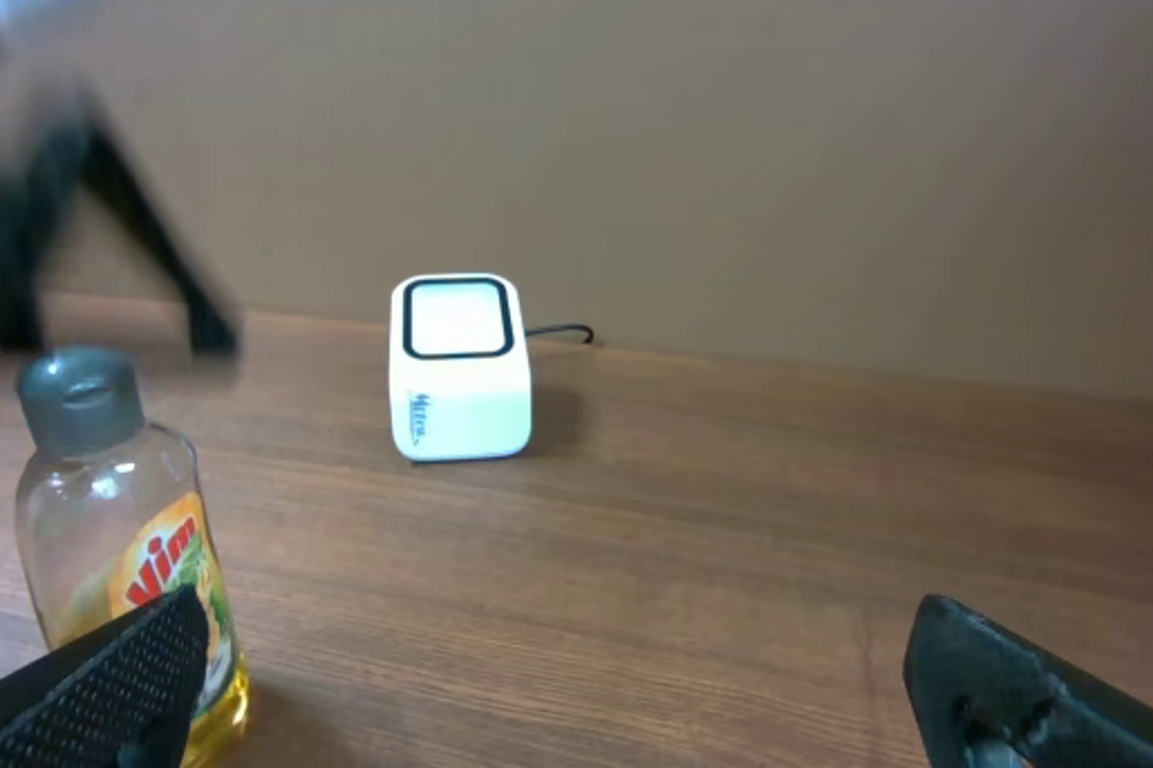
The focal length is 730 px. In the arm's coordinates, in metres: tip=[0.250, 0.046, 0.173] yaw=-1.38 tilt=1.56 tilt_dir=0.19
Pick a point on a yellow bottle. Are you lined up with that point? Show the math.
Yellow bottle: at (113, 531)
Going straight down, the gripper lands: below the image
Gap right in the image ≈ -0.139 m
Gap up in the image ≈ 0.112 m
Image right, in the arm's axes = (cos(yaw), sin(yaw)) = (cos(-1.38), sin(-1.38)) = (0.190, -0.982)
Image up, in the arm's axes = (-sin(yaw), cos(yaw)) = (0.982, 0.190)
Move = gap right × image right + gap up × image up = -0.139 × (0.190, -0.982) + 0.112 × (0.982, 0.190) = (0.084, 0.158) m
Target = tip + move = (0.250, 0.046) + (0.084, 0.158) = (0.334, 0.204) m
Distance to move = √(0.084² + 0.158²) = 0.179 m
Lined up (within 0.02 m)? 0.179 ≥ 0.02, so no
